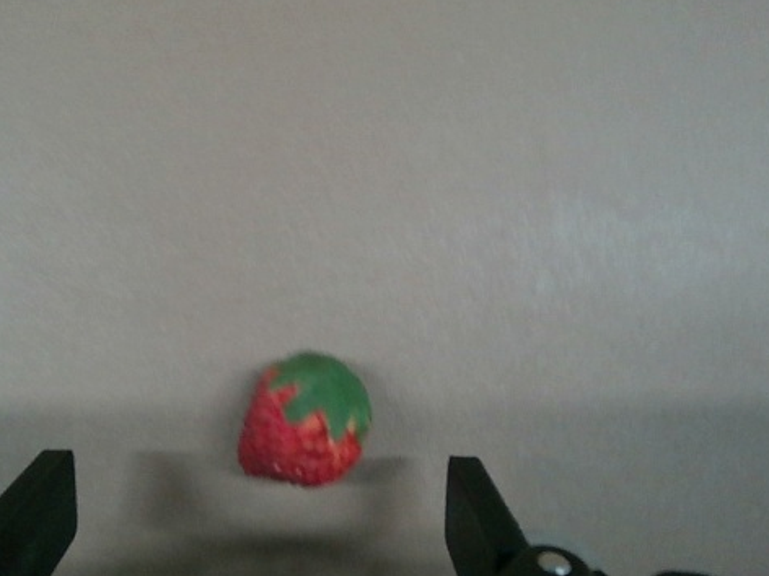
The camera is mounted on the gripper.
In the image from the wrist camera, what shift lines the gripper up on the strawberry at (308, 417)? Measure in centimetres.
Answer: right: 1.2cm and up: 2.4cm
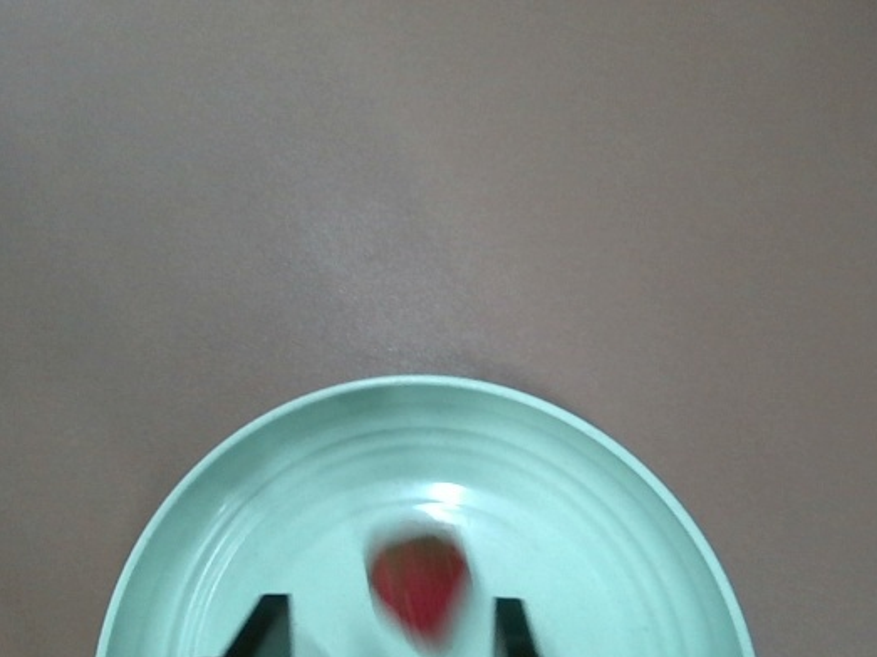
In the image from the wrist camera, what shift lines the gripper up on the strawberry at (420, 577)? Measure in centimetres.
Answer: right: 0.7cm and up: 0.4cm
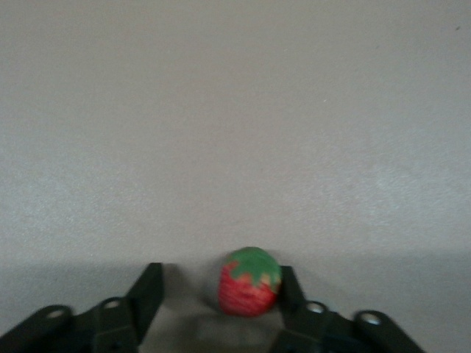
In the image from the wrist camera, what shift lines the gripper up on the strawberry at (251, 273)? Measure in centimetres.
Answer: right: 1.7cm and up: 2.1cm
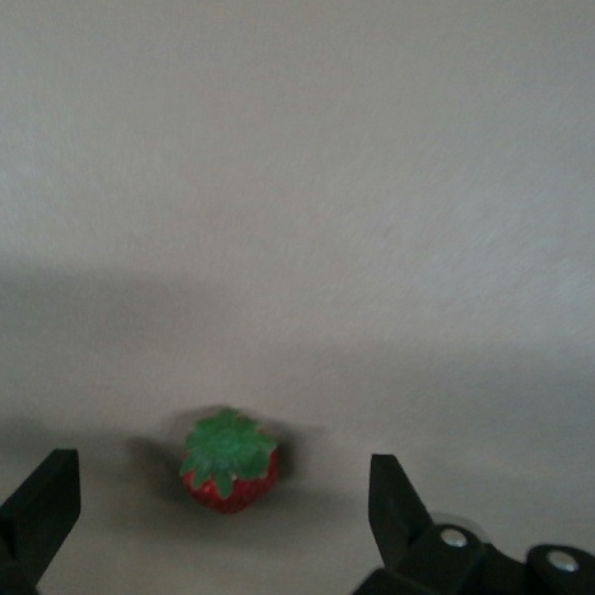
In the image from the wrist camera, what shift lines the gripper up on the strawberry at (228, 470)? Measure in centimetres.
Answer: right: 0.2cm and up: 0.7cm
